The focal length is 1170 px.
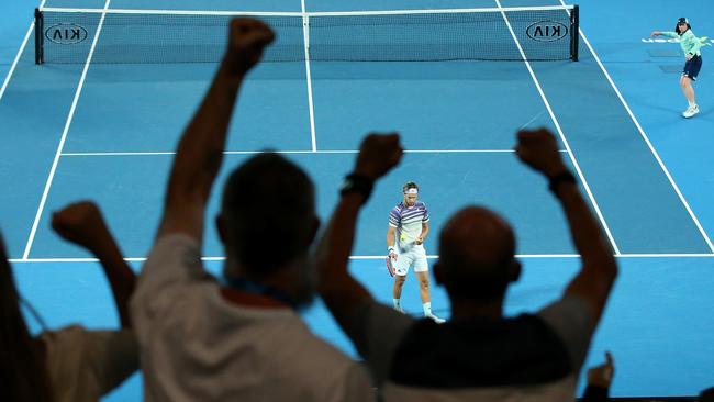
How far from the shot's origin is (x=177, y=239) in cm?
346

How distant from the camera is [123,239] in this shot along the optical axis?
1881cm

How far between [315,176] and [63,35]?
9.10 metres

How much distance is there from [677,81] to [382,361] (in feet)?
75.9

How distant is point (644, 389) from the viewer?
14680 millimetres

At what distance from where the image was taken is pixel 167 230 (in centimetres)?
351

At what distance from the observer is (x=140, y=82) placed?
2467 centimetres

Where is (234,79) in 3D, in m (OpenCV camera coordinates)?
(-0.39, -0.39, 3.72)

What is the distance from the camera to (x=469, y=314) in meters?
3.60

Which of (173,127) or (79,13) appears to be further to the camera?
(79,13)

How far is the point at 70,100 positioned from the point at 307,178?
21141 mm

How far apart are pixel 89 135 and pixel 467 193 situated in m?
7.38

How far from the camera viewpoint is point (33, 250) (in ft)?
60.6

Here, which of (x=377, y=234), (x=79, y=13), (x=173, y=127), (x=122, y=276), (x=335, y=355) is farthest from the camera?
(x=79, y=13)

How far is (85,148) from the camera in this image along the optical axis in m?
21.8

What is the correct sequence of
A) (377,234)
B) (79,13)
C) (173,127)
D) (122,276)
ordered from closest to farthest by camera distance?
(122,276) < (377,234) < (173,127) < (79,13)

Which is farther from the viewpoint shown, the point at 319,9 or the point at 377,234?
the point at 319,9

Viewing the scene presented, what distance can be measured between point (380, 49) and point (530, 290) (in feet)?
34.5

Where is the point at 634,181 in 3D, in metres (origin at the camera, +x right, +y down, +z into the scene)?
(4.97, -0.34, 21.00)

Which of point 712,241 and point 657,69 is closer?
point 712,241

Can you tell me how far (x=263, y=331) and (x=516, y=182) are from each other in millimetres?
17932

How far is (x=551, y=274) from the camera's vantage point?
58.7 feet

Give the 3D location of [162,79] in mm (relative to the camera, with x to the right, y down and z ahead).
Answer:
(-4149, -2583, 24938)
